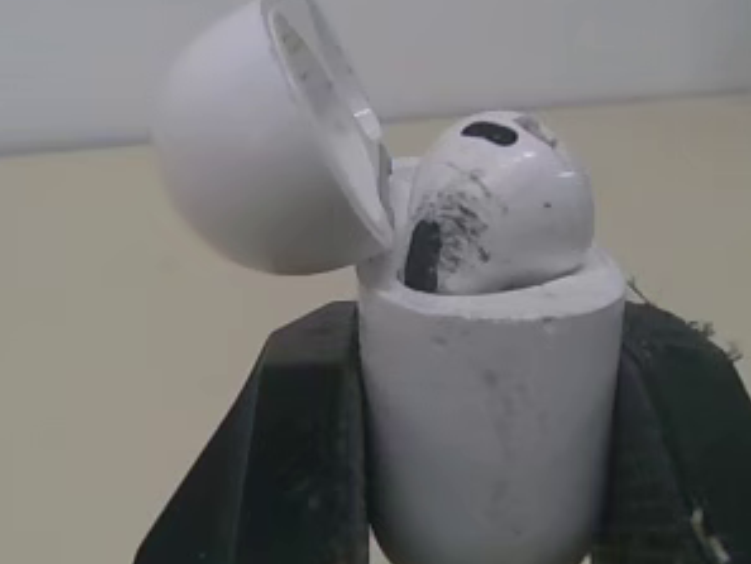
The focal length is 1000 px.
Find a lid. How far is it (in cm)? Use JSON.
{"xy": [269, 140], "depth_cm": 6.6}
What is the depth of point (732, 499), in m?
0.06
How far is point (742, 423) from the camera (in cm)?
7.0
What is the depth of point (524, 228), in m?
0.07
